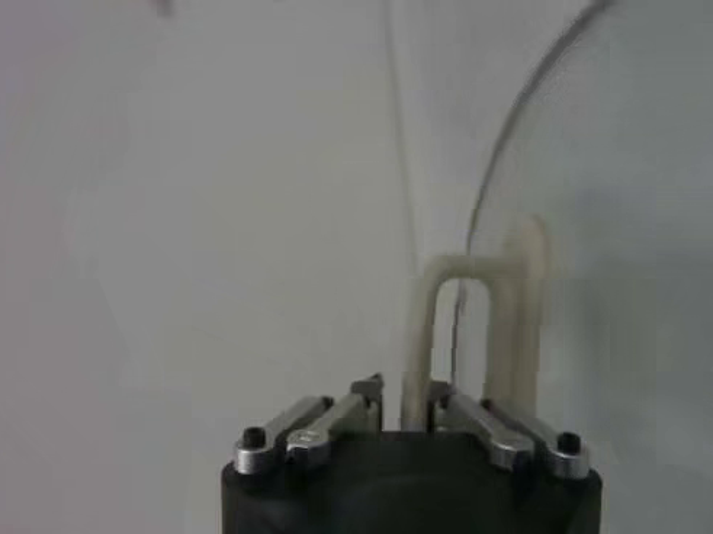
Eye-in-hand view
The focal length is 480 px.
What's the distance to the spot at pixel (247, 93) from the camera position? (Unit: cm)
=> about 52.6 cm
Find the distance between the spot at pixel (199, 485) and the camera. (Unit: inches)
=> about 22.6 in
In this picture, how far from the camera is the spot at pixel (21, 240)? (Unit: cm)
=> about 52.2 cm
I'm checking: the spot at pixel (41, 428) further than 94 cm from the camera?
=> nope
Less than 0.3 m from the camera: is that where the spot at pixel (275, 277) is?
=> nope
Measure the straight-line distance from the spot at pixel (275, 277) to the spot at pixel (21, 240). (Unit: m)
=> about 0.269 m
